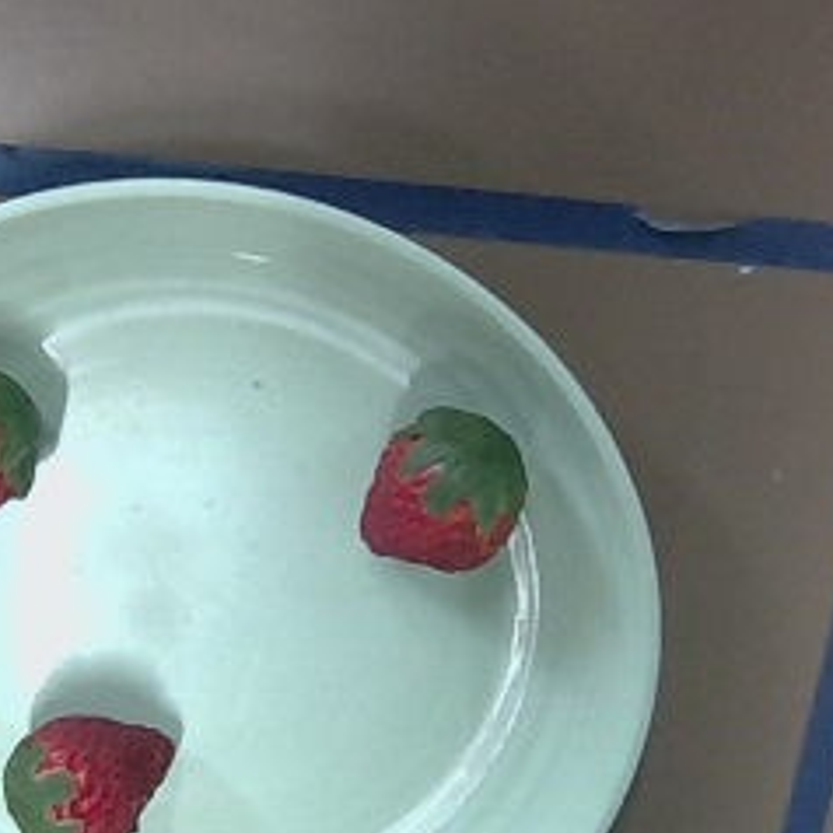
Is the small red strawberry at (442, 502) or the plate at (411, 743) wider in reality?
The plate
On the screen, to get to the small red strawberry at (442, 502), which vertical direction does the plate at (411, 743) need to take?
Up
